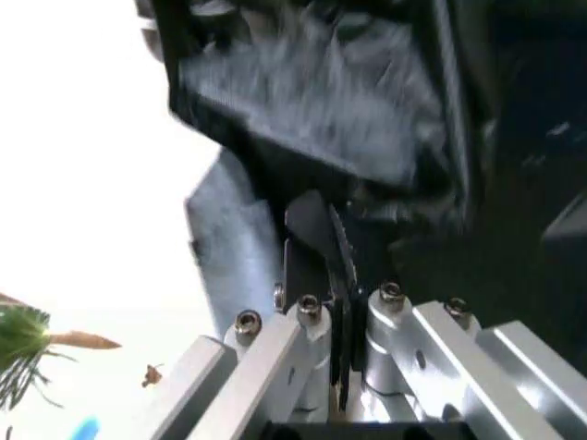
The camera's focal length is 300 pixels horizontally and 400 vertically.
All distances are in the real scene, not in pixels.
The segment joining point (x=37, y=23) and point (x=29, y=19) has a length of 1 cm.
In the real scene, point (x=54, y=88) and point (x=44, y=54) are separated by 3 cm, point to point.
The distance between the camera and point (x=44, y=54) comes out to 38 cm.
